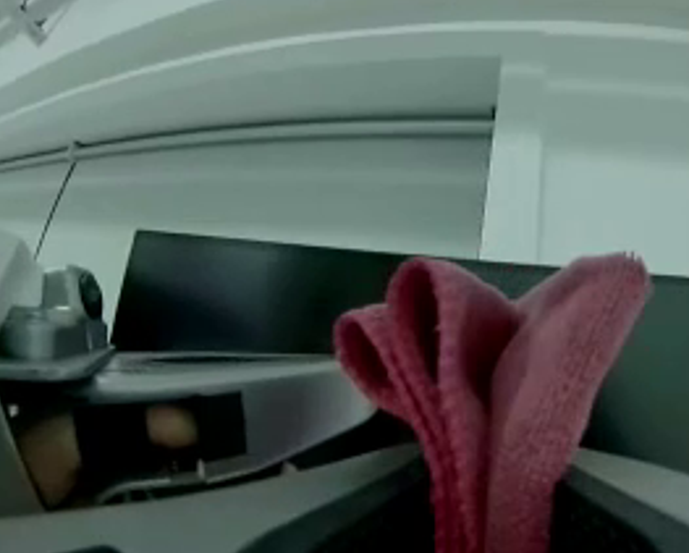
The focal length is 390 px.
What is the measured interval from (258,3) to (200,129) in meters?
0.446

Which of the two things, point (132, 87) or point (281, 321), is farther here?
point (132, 87)

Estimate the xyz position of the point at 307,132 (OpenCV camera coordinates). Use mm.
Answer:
(-117, -405, 1125)

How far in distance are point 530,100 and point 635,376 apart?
0.630 metres

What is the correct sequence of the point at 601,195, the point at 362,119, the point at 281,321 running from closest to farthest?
the point at 281,321 → the point at 601,195 → the point at 362,119

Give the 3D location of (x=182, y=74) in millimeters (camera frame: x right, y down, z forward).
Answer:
(-524, -592, 1166)

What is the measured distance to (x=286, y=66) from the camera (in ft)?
3.198

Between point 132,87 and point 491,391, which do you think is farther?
point 132,87

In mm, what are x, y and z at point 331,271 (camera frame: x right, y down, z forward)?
(-10, -4, 307)

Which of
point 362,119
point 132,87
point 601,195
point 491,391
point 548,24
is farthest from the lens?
point 132,87

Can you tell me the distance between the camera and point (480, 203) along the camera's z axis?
0.858 m

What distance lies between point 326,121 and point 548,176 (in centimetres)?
66.9

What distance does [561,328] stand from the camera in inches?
3.33

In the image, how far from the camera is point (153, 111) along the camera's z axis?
49.01 inches

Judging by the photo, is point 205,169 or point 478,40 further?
point 205,169

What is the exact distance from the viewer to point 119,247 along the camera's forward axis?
1369 mm

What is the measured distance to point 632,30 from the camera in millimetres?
641

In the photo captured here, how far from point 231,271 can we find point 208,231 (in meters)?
0.917

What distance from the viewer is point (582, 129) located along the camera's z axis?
0.629 m

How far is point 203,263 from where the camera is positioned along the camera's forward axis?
348 mm

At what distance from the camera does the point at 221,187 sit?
1.236m

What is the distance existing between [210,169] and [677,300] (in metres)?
1.314

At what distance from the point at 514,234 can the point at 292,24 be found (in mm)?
873
